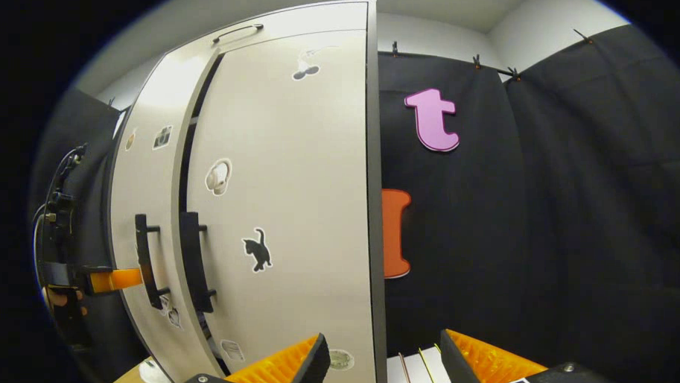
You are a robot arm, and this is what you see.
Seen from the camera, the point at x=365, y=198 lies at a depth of 10.9 inches.
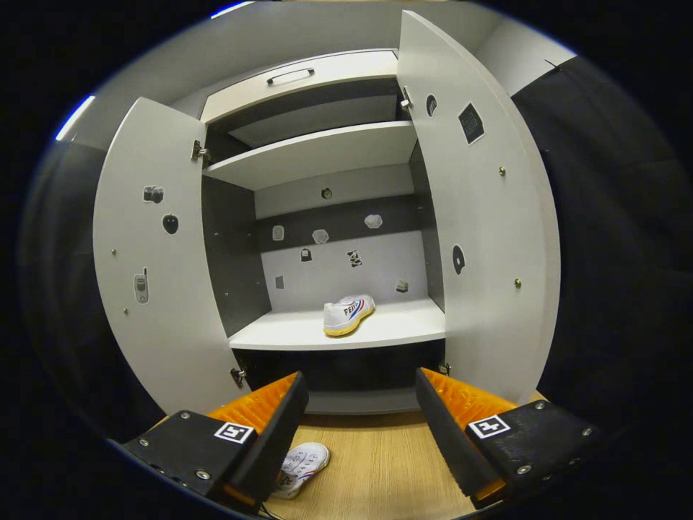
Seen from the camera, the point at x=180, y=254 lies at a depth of 15.1 inches.
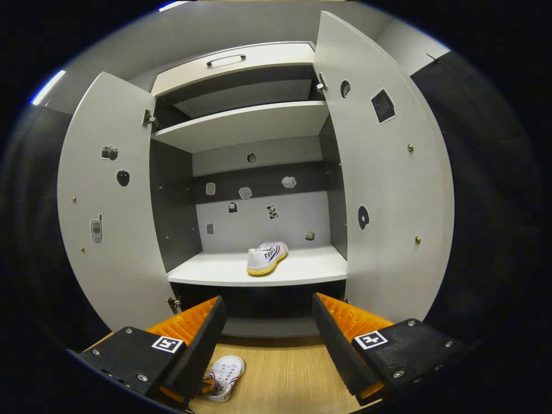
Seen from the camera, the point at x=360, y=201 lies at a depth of 11.7 inches.
